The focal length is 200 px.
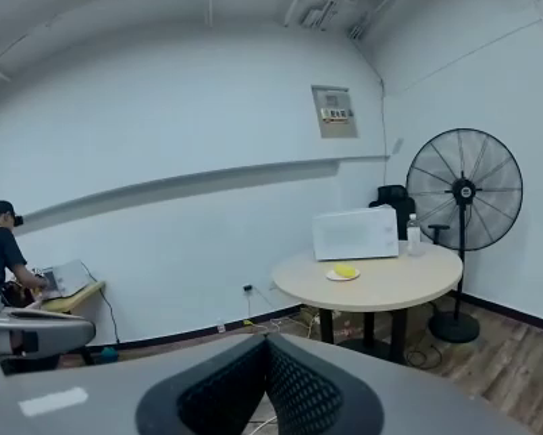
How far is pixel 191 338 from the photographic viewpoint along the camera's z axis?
65.53 inches

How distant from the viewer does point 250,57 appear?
169.2cm

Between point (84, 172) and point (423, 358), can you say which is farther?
point (84, 172)

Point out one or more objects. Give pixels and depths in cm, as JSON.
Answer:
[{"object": "bottle", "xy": [415, 233], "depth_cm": 88.5}]

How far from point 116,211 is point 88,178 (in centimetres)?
37.3

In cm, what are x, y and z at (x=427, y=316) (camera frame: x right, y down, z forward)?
(135.6, 83.2, 138.6)

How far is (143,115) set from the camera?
4.860 ft

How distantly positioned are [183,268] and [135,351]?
38.67 inches

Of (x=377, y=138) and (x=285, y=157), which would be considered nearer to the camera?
(x=285, y=157)

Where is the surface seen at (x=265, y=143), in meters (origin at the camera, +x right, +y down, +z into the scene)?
(-0.052, -0.640, 1.729)

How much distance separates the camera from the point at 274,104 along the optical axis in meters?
1.75

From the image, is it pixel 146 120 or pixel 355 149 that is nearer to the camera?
pixel 146 120

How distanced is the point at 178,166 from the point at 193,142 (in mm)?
236

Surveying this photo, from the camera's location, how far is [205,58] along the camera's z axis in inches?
62.82

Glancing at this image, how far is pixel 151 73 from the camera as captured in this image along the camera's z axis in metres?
1.48

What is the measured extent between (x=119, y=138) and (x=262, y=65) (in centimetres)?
143.8

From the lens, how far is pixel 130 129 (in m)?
1.46

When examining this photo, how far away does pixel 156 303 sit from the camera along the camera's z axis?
1.61 metres
